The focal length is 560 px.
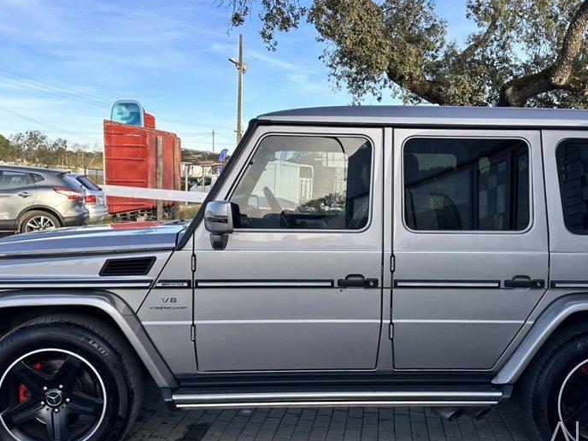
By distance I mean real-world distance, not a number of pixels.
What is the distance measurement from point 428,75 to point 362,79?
205 cm

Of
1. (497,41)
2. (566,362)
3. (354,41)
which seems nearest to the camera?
(566,362)

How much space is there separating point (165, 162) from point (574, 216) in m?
15.9

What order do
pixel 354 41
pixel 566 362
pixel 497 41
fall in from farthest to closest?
1. pixel 497 41
2. pixel 354 41
3. pixel 566 362

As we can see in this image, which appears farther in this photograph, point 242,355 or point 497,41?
point 497,41

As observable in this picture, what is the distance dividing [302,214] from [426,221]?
0.73 meters

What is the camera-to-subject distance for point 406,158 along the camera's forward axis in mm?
3245

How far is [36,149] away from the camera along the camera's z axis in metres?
49.3

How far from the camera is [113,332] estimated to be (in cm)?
335

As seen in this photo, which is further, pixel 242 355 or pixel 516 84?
pixel 516 84

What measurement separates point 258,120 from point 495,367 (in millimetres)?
2042

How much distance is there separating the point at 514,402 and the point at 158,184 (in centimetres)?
1432

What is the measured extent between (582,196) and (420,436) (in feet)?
6.22

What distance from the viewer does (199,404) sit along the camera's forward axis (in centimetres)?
318

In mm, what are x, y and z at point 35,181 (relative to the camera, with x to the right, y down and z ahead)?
(-5528, -830, 12605)

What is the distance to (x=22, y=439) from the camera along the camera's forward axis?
3361mm

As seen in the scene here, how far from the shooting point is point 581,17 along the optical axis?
43.5 ft

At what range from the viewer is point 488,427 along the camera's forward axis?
3.81 m

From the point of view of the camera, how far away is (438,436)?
12.1ft

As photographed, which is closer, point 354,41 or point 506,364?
point 506,364

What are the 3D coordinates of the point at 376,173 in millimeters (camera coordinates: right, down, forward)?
(485, -278, 3233)

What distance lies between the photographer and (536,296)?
10.3ft

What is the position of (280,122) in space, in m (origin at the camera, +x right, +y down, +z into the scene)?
(-0.07, -0.57, 3.27)
